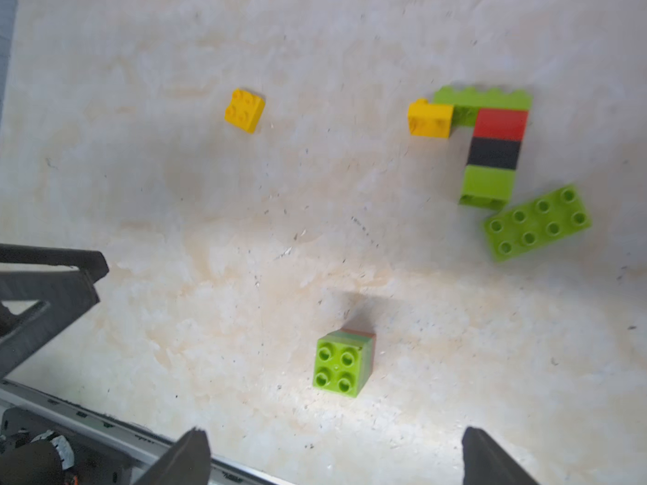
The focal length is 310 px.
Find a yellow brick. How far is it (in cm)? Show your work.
Pixel: (245, 107)
Edges: (229, 104), (260, 117)
Size in the image = √((260 - 229)² + (117 - 104)²) = 34 px
Physical size ≈ 3.3 cm
Distance from the camera = focal length · physical size / size in the image = 310 · 3.3 / 34 = 30.1 cm
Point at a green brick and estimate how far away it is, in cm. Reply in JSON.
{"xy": [552, 216], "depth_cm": 21.7}
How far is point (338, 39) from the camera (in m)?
0.285
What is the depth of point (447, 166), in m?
0.250
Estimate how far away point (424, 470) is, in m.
0.243
